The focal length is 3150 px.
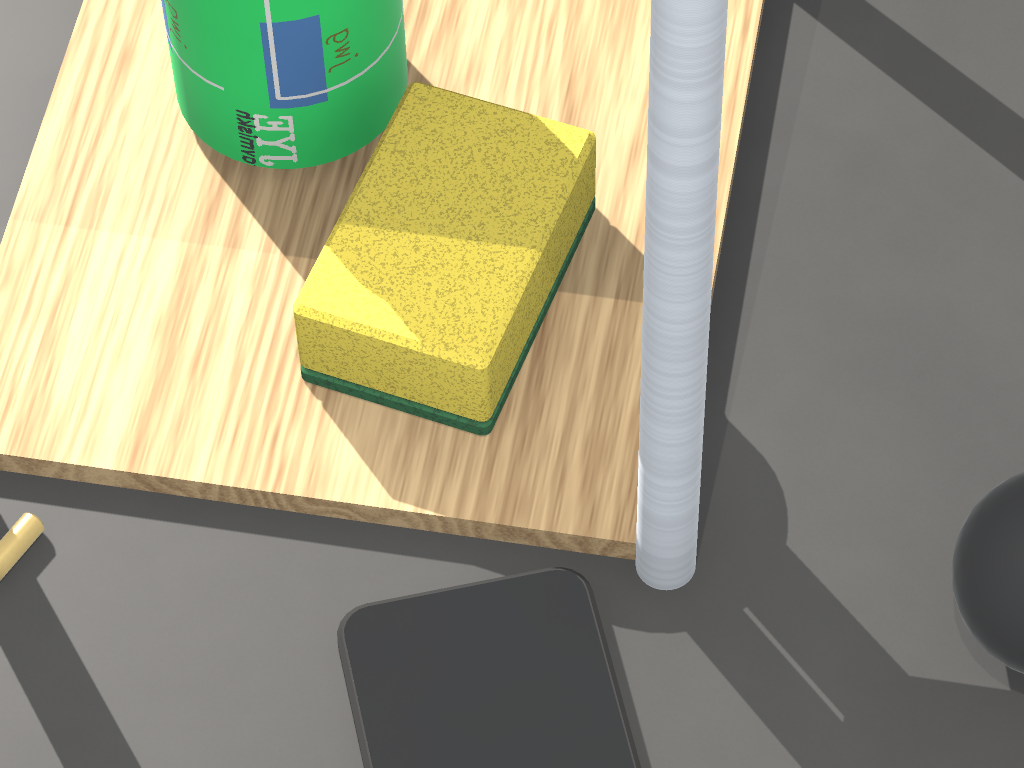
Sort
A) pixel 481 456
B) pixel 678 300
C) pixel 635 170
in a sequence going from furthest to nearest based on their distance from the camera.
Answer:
pixel 635 170
pixel 481 456
pixel 678 300

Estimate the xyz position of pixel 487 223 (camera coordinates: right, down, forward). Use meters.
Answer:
(-0.007, -0.045, 0.884)

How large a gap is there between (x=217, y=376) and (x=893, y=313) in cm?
19.7

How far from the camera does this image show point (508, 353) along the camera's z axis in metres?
0.876

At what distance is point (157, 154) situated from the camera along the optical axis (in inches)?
37.23

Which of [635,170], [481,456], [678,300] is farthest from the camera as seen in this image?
[635,170]

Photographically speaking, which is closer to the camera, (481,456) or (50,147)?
(481,456)

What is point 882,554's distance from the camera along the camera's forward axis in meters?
0.871

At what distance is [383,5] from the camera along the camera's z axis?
902 millimetres

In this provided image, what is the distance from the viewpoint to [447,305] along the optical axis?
0.867 m

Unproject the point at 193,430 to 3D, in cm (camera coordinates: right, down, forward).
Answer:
(-9.0, 1.3, 88.8)

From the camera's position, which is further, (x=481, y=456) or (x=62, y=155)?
(x=62, y=155)

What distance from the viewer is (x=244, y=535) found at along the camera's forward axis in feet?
2.880

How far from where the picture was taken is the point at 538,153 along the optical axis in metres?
0.898

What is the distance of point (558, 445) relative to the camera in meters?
0.883

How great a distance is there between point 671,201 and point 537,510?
6.59 inches

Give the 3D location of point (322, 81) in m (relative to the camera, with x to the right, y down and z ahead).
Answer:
(-0.054, -0.087, 0.905)

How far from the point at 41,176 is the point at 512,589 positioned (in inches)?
7.97

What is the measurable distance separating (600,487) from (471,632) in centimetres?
5.8

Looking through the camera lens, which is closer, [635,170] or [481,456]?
[481,456]

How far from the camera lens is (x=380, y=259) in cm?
87.7

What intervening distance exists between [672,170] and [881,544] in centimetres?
19.4

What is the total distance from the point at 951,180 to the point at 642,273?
103 millimetres
